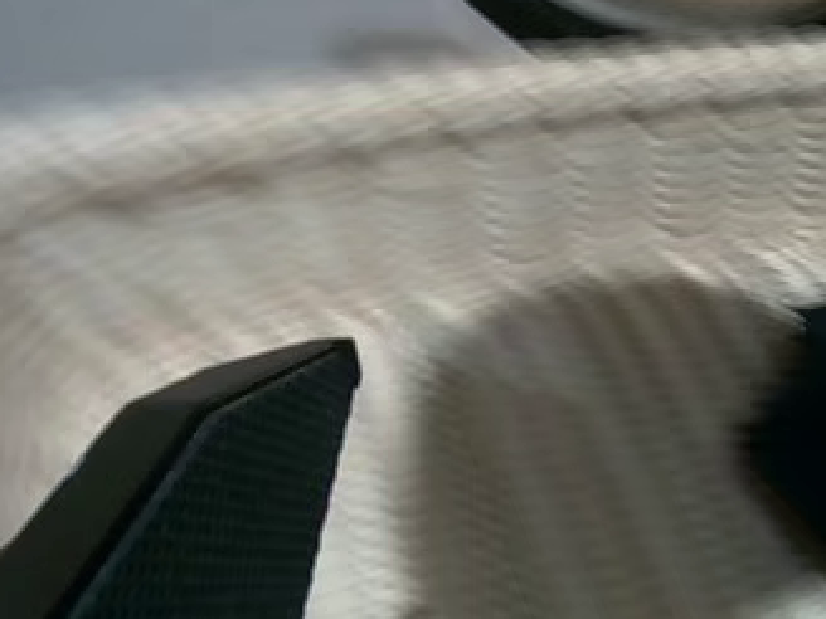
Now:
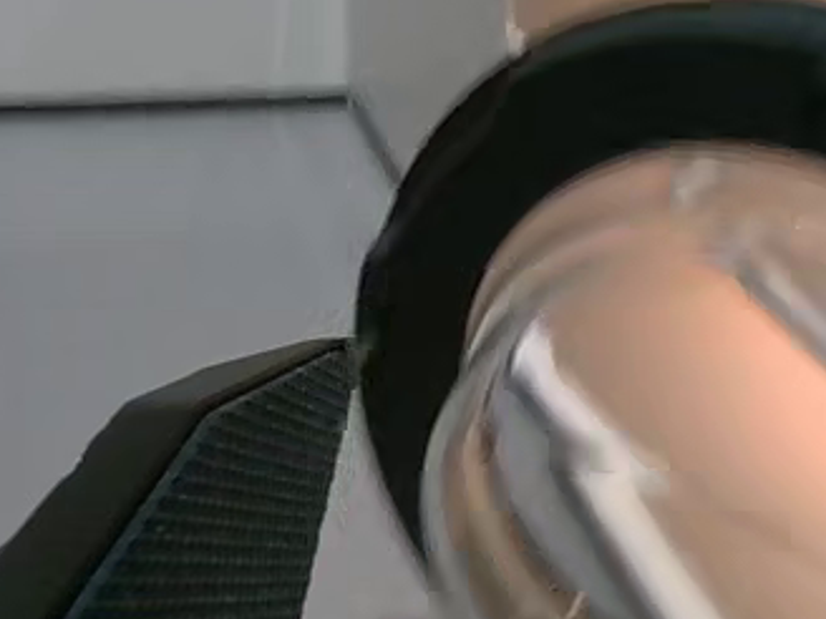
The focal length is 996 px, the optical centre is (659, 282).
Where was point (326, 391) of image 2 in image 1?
on the gripper
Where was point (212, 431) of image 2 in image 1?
on the gripper
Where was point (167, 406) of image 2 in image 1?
on the gripper
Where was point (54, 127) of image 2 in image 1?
out of view
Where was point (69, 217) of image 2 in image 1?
out of view
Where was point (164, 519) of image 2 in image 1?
on the gripper
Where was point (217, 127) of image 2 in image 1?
out of view
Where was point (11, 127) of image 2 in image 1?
out of view
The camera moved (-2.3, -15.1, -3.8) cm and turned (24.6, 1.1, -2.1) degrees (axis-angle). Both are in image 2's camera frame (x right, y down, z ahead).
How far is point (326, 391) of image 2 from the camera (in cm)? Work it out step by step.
Match in image 1: it moves with the camera, so can't triangulate
Depth ≈ 10.3 cm
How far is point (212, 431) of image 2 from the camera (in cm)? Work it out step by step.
Match in image 1: it moves with the camera, so can't triangulate
Depth ≈ 8.2 cm
